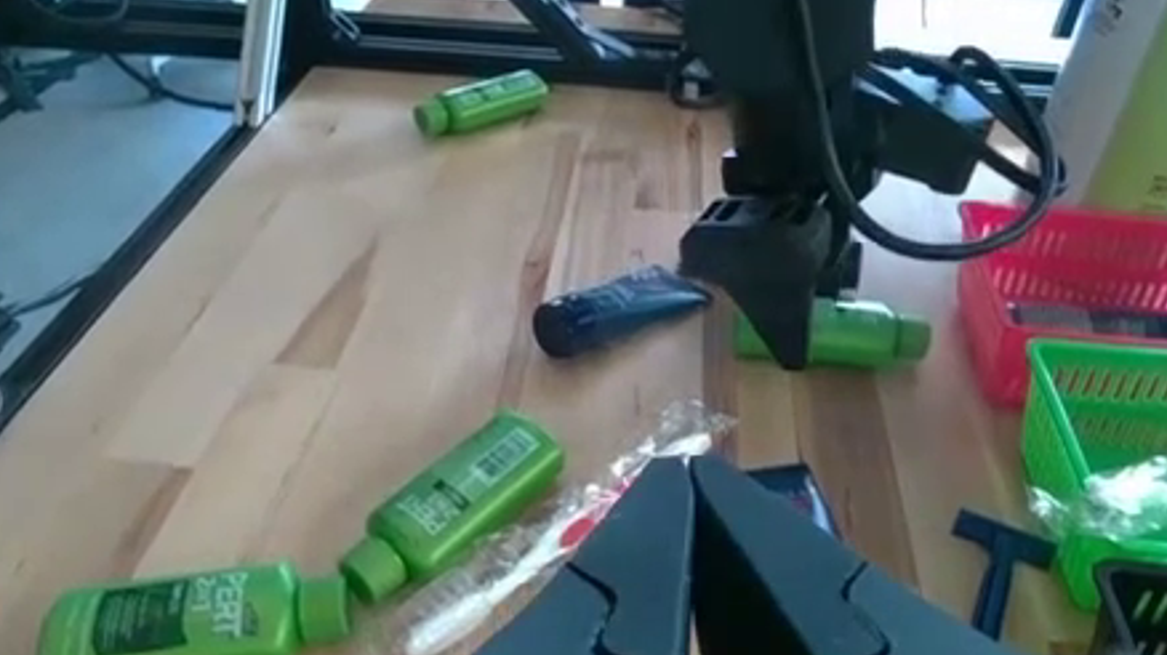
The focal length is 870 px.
- need width of the green bottle at (x=478, y=485)
A. 3.5 centimetres B. 2.1 centimetres
- A.
- How long is the green bottle at (x=478, y=485) physically?
A. 4.7 centimetres B. 6.8 centimetres C. 9.8 centimetres
- C.
- which is nearer, the cap at (x=323, y=595) or the green basket
A. the cap B. the green basket
- A.
- dist the green basket at (x=1128, y=403) to the green bottle at (x=478, y=485)?
A. 28.9 centimetres B. 16.7 centimetres C. 50.1 centimetres D. 9.6 centimetres
- A.
